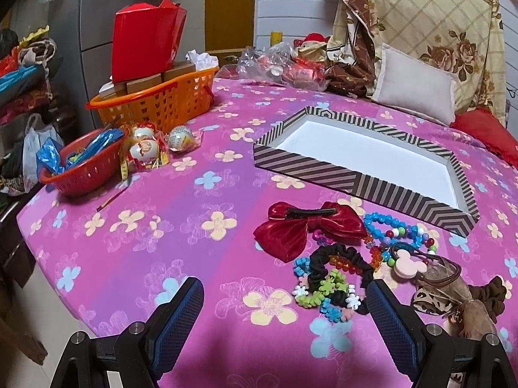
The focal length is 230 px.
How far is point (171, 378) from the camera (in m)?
0.13
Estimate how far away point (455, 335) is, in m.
0.16
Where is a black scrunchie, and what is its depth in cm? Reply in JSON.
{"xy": [337, 274], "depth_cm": 18.5}
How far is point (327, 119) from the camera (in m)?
0.45
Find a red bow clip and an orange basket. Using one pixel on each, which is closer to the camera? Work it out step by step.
Red bow clip: at (307, 226), depth ≈ 23.2 cm
Orange basket: at (157, 102), depth ≈ 34.3 cm
Depths: 23.2 < 34.3
Closer: red bow clip
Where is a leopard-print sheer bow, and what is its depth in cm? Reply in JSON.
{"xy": [438, 297], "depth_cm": 17.7}
